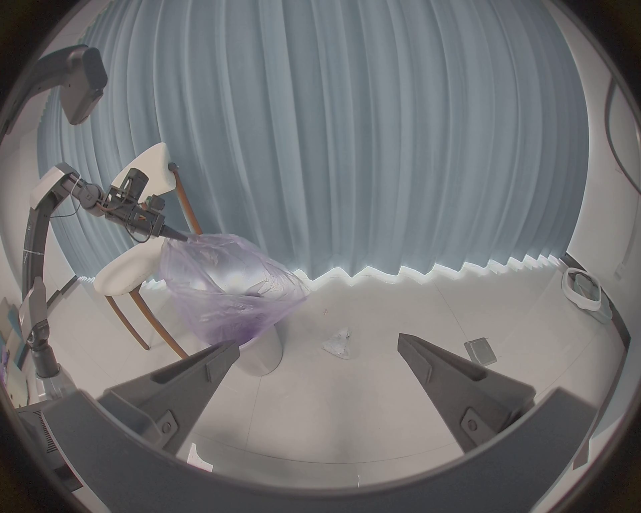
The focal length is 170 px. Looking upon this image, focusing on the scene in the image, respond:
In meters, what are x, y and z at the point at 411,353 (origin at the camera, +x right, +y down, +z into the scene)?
(0.047, 0.049, 0.075)

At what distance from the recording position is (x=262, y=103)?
1.620ft

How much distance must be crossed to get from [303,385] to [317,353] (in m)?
0.13

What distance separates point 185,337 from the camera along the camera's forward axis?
657 mm

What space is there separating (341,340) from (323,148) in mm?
723

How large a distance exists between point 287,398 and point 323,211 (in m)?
0.73

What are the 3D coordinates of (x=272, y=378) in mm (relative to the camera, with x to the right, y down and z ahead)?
(-163, 420, 514)

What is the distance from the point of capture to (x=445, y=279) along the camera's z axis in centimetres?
81.1

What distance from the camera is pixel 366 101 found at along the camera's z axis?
0.47 meters

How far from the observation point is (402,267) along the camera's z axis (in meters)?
0.93

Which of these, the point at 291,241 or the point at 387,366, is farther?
the point at 291,241

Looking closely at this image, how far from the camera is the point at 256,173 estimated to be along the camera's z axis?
24.50 inches

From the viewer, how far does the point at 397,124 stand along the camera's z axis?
19.55 inches

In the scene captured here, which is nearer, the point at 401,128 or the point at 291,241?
the point at 401,128

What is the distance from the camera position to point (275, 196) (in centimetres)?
71.9

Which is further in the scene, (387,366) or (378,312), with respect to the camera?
(378,312)

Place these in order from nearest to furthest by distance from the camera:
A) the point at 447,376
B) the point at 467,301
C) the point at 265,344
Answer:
the point at 447,376 → the point at 265,344 → the point at 467,301

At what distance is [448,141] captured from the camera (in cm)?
49.6

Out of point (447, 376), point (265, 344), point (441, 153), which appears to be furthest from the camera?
point (441, 153)

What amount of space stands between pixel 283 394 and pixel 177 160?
1028 millimetres

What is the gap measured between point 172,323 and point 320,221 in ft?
3.12

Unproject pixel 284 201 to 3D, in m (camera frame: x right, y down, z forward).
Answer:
(-0.157, -0.253, 0.754)

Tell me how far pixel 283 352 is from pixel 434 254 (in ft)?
2.72
